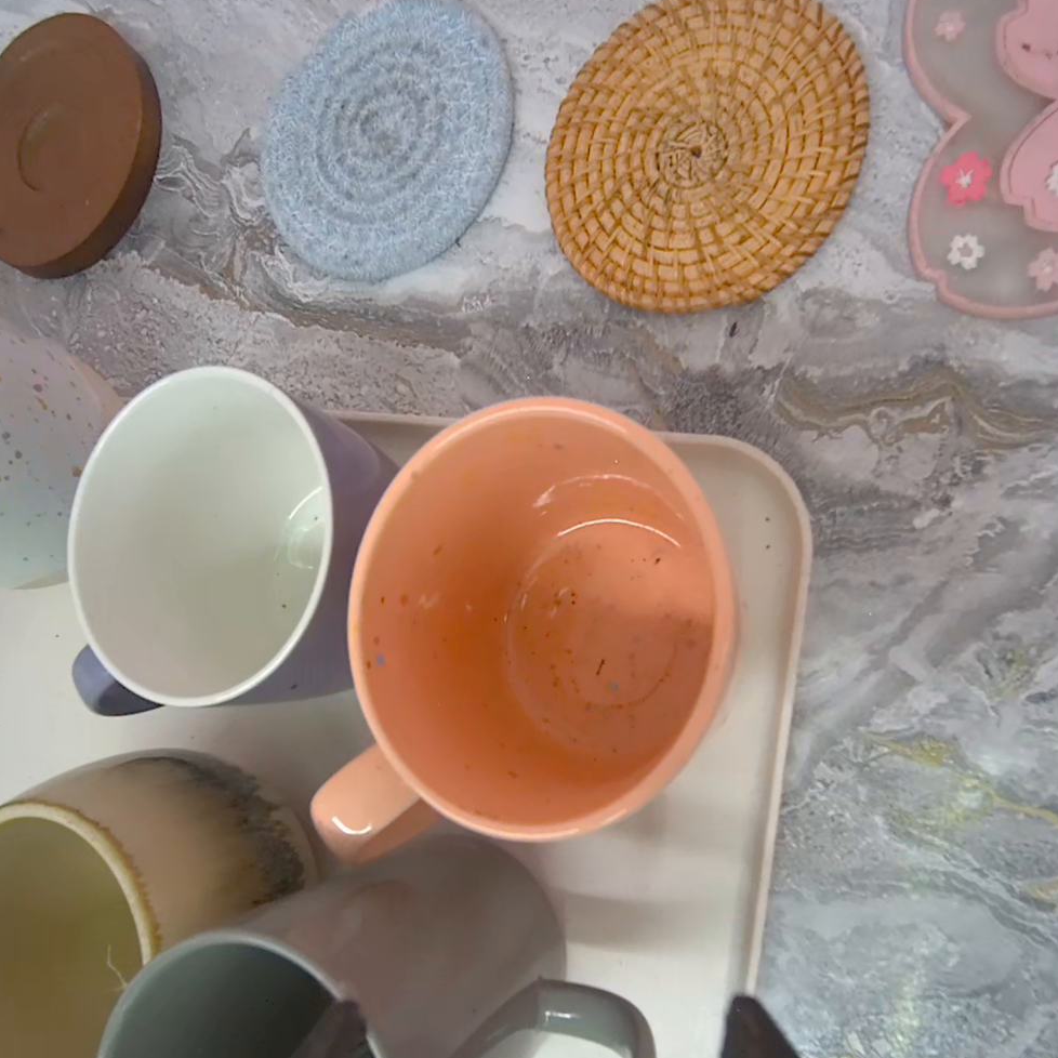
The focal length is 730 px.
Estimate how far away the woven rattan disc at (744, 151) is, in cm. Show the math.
Actual size ~ 10.6 cm
Opposite edges: (549, 151), (863, 151)
Size in pixels = 863 - 549 = 314 px
Depth = focal length * actual size / size in pixels = 730 * 10.6 / 314 = 24.6 cm
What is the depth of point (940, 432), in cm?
22.5
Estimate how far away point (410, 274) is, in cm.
28.4
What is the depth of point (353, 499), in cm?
18.9
